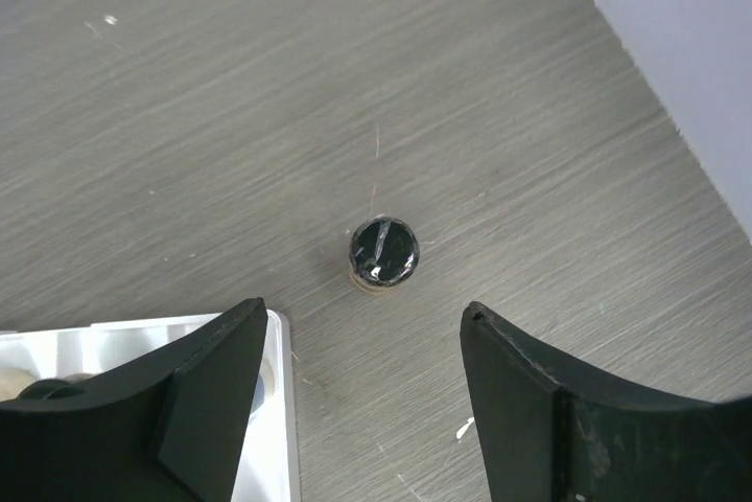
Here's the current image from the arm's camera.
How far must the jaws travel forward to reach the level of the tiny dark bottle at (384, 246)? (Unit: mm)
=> 90 millimeters from the fingertips.
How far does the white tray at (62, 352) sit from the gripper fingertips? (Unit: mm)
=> 313 millimeters away.
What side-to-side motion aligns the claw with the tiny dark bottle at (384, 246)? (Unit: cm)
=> Looks like 1.3 centimeters to the right.
